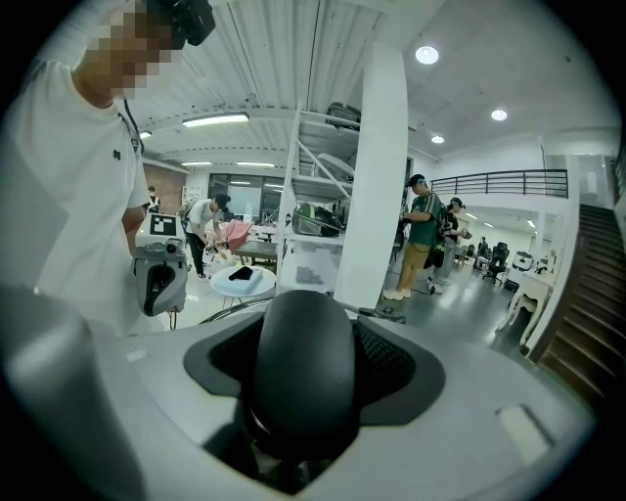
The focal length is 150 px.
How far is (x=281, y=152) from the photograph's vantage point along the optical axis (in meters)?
3.921

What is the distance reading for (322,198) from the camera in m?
1.988

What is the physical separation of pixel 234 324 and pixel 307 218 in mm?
1028

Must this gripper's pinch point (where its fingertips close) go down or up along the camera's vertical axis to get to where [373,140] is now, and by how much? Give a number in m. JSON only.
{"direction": "up", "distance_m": 0.677}

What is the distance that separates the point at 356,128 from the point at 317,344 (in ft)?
4.276

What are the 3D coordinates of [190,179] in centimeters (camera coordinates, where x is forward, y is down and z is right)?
(479.8, -277.6, -514.5)

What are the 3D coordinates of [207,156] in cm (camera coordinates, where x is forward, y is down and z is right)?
(387.5, -301.7, -354.3)

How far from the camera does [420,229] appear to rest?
1.644 m

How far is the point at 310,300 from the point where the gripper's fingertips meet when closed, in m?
0.014

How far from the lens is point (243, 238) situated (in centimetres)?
289.4

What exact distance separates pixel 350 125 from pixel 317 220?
769mm

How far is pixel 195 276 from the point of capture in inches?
81.79

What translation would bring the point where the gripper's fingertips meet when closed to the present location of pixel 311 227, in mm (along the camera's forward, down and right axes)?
(988, -192, -9)

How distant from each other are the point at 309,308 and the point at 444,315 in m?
2.390

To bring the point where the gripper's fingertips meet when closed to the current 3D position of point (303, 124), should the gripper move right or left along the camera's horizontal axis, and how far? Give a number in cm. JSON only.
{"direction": "left", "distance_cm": 6.6}

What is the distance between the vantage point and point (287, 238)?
104.5 centimetres

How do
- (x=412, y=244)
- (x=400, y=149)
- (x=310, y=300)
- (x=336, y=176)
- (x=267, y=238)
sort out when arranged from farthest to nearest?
(x=267, y=238) > (x=412, y=244) > (x=336, y=176) > (x=400, y=149) > (x=310, y=300)

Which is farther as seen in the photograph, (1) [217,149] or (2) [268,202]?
(2) [268,202]

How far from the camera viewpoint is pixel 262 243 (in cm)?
228.6

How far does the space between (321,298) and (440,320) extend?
222.5 centimetres

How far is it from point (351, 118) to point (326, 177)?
1.616 feet

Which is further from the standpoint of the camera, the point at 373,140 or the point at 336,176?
the point at 336,176

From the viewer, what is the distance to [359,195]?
853 mm

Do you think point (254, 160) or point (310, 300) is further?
point (254, 160)

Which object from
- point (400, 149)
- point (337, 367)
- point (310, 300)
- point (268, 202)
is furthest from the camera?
point (268, 202)

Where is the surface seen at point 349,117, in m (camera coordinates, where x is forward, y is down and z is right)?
(0.872, -0.945, 0.265)

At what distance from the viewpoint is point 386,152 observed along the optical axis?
2.418 feet
